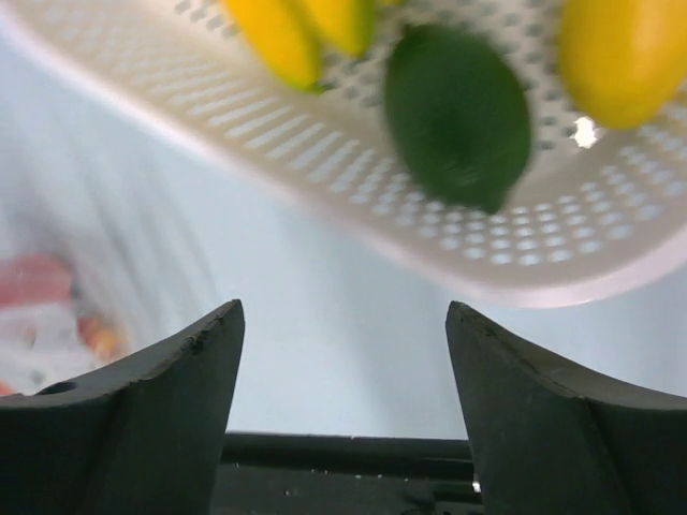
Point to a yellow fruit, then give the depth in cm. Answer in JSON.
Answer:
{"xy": [617, 59], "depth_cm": 16.0}

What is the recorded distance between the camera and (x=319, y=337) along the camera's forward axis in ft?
1.074

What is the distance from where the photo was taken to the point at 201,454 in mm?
105

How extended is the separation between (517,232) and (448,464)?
0.731 feet

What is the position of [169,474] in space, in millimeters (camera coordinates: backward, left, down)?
(-87, 38, 45)

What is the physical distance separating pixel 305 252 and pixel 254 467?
25.2 centimetres

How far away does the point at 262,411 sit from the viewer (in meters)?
0.384

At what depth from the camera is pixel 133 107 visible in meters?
0.198

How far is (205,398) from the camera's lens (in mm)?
108

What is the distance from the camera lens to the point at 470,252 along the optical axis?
19.1 centimetres

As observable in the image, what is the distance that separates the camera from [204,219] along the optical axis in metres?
0.319

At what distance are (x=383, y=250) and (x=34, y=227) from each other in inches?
14.71

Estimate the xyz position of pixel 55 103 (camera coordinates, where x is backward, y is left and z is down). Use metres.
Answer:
(-0.324, 0.229, -0.123)

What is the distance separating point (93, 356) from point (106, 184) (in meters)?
0.173

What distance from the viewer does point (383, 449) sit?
35.4 centimetres

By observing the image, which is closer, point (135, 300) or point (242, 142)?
point (242, 142)

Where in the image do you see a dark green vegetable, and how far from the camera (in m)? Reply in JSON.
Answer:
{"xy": [456, 113], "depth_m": 0.178}

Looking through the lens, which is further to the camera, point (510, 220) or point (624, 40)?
point (510, 220)

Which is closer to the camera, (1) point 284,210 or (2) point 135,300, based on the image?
(1) point 284,210
